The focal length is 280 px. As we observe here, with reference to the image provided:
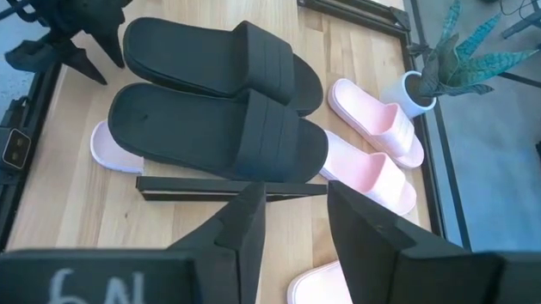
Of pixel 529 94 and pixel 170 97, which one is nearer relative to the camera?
pixel 170 97

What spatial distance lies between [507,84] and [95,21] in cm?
356.9

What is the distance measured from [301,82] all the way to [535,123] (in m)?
3.47

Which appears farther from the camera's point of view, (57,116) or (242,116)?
(57,116)

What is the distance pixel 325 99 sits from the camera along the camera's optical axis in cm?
59.3

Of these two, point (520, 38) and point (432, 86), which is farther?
point (520, 38)

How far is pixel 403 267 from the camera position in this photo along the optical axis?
57 millimetres

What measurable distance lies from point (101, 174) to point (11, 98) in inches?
6.26

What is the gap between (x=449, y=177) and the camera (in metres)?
2.03

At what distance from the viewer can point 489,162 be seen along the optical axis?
89.09 inches

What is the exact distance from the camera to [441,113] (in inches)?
87.45

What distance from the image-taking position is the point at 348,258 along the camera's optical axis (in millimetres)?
84

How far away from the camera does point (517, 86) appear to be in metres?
2.81

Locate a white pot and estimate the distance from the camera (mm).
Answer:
[415, 94], 594 mm

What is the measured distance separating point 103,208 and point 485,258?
0.44 metres

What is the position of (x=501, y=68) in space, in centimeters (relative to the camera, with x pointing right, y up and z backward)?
(41.8, 15.1, -49.6)

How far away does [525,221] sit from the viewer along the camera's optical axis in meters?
2.19

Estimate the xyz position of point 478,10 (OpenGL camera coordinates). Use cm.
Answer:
(221.6, 150.5, -292.0)
